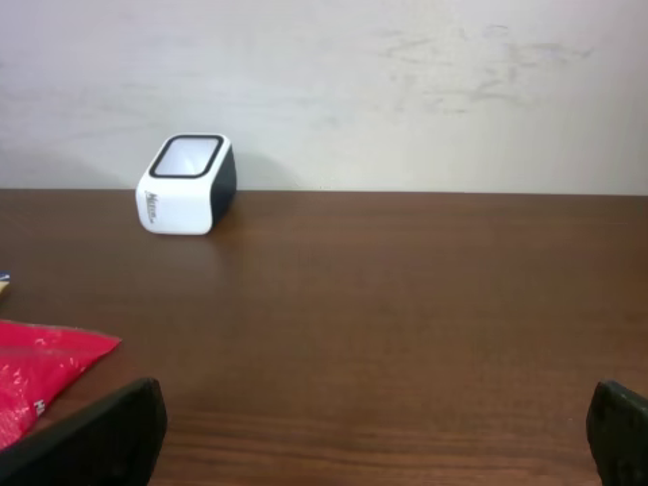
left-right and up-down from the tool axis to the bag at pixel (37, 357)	left by 241 millimeters; down by 132 millimeters
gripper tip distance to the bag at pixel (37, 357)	324 millimeters
